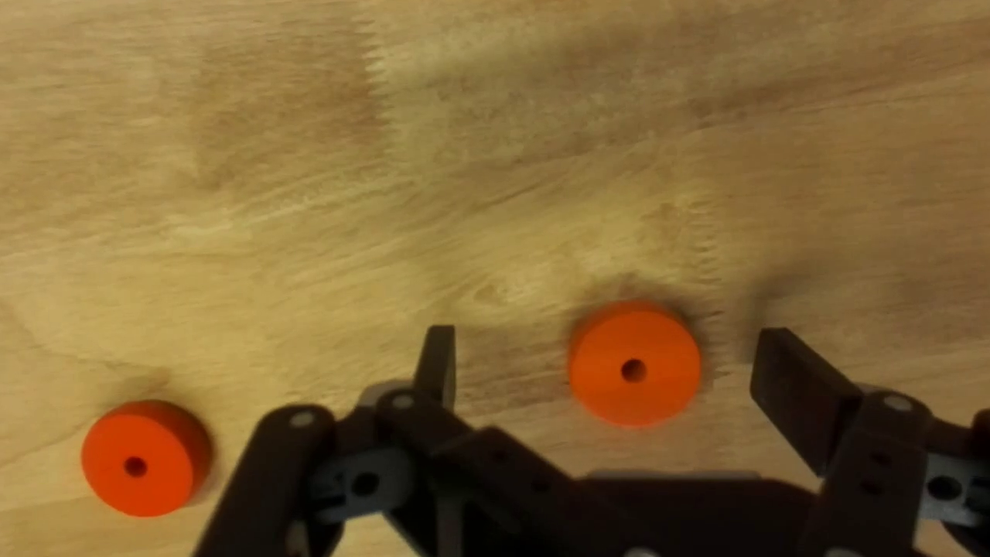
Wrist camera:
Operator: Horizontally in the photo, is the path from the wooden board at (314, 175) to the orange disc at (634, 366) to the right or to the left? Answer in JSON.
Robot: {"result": "right"}
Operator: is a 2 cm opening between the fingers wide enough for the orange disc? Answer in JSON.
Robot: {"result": false}
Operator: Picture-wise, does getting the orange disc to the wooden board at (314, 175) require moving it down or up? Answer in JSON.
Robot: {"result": "up"}
